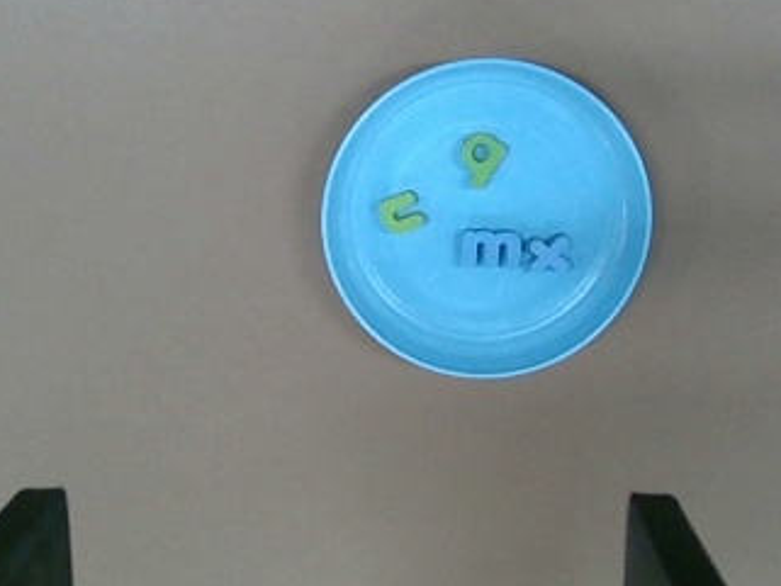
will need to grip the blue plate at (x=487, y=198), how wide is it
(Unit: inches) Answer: ~7.9 inches
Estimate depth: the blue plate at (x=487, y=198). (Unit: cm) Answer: ~59.2 centimetres
